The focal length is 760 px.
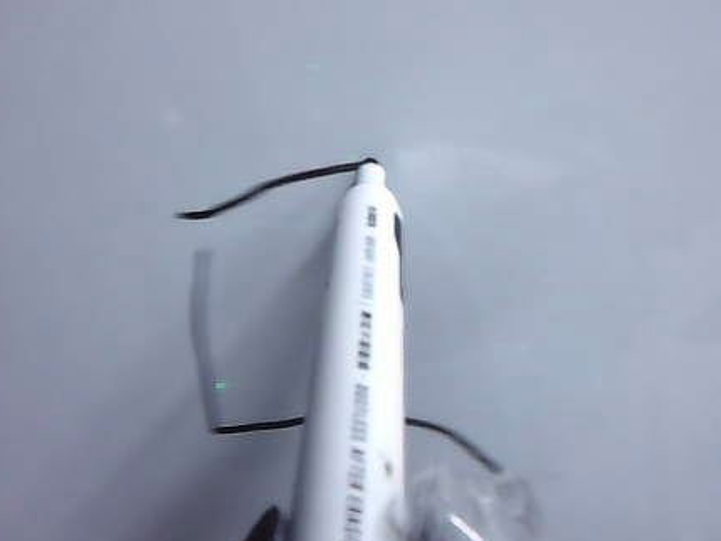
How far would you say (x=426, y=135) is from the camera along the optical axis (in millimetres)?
190

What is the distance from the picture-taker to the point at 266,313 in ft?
0.689

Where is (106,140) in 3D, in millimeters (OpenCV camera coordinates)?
(-68, -35, 210)

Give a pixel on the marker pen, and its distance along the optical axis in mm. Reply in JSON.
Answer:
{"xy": [352, 395], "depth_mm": 108}

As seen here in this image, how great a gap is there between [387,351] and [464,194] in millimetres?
80

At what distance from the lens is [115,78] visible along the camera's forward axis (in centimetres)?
20.6

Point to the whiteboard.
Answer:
[684,162]

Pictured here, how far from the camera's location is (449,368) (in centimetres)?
19.9

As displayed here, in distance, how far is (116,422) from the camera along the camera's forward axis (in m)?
0.226

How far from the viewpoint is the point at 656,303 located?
0.185m

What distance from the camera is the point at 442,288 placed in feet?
0.640

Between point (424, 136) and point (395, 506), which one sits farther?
point (424, 136)

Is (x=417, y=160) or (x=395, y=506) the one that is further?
(x=417, y=160)

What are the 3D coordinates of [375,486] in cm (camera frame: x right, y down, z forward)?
(0.2, 2.6, 9.5)

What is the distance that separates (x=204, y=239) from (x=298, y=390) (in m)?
0.048

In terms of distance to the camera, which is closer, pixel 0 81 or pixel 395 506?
pixel 395 506

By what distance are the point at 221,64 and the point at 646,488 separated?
0.154 m

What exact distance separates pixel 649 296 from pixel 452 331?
0.050 m

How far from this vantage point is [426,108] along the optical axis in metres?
0.189
